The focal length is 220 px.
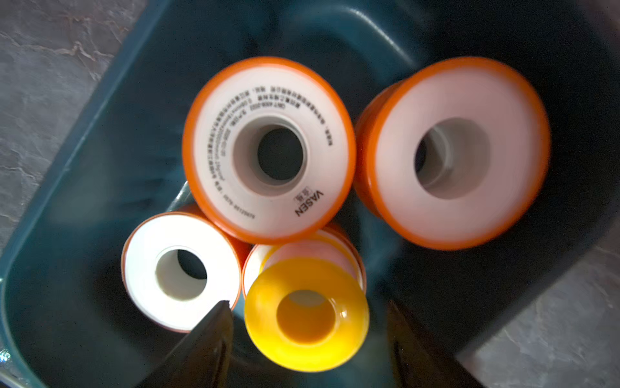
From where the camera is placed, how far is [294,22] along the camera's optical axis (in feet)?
0.402

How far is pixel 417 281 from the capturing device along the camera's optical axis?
12.0 cm

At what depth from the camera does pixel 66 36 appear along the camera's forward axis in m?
0.135

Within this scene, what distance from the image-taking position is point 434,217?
0.090m

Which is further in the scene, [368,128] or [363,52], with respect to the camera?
[363,52]

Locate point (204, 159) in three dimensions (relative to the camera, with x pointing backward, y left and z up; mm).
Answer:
(-89, 41, 12)

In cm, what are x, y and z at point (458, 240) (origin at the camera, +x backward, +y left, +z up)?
(-9.1, -6.4, -2.0)

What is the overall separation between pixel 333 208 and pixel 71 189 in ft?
0.349

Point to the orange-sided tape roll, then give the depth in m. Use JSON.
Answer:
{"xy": [278, 204], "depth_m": 0.092}

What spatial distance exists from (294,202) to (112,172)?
0.085 meters

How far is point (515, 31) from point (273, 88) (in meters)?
0.092

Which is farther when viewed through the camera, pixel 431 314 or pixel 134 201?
pixel 134 201

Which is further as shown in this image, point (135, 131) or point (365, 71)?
point (365, 71)

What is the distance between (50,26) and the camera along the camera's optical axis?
134 mm

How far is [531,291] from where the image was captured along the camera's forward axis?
80mm

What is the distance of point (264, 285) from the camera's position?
3.88 inches

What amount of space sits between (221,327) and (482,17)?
0.505 feet

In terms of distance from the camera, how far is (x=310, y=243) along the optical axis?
0.351ft
